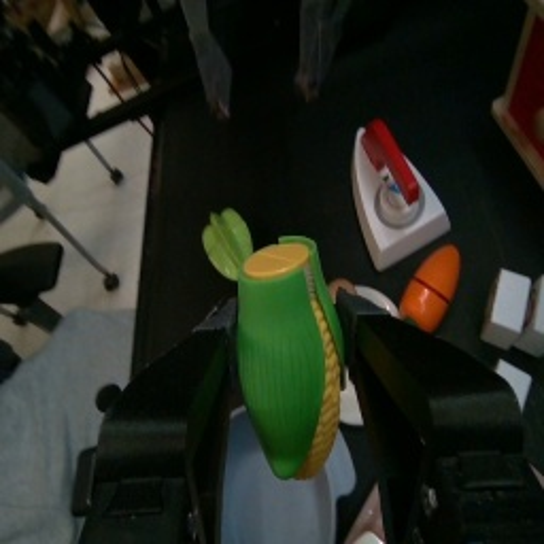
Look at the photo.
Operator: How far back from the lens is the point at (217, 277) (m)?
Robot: 0.411 metres
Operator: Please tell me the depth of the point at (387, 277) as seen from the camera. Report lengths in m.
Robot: 0.333 metres
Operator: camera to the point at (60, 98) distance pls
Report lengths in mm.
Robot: 588 millimetres
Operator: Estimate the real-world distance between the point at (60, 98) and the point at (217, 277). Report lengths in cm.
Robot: 42.9 centimetres
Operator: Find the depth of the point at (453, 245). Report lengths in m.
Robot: 0.320 metres
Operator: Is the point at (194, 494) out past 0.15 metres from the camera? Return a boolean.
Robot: False
